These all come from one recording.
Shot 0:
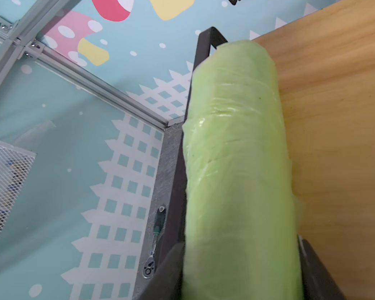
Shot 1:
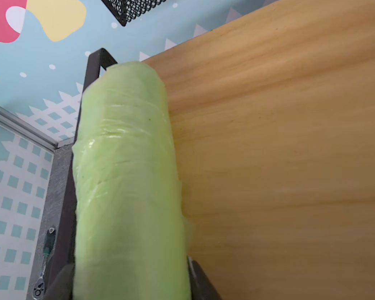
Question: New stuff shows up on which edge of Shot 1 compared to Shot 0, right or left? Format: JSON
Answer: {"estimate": "right"}

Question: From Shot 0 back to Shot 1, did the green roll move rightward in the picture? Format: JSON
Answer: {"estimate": "no"}

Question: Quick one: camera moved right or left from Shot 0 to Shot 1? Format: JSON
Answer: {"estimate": "right"}

